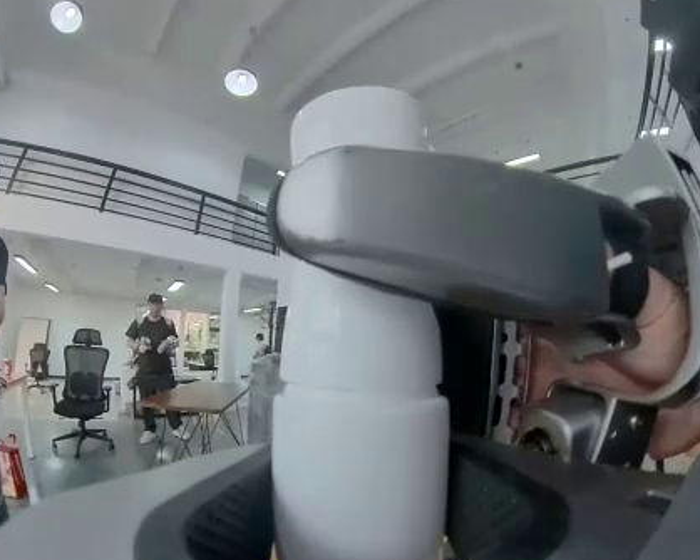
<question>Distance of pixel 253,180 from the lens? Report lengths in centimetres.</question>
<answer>That's 860.3 centimetres.</answer>
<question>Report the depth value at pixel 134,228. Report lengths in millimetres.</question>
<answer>It's about 4254 millimetres away.</answer>
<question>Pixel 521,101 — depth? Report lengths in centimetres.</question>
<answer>552.5 centimetres from the camera.</answer>
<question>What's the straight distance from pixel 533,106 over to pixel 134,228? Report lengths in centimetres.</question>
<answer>I'd say 1029.2 centimetres.</answer>
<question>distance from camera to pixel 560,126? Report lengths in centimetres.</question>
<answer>The camera is 581.7 centimetres from pixel 560,126.</answer>
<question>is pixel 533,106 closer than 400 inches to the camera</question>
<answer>Yes.</answer>
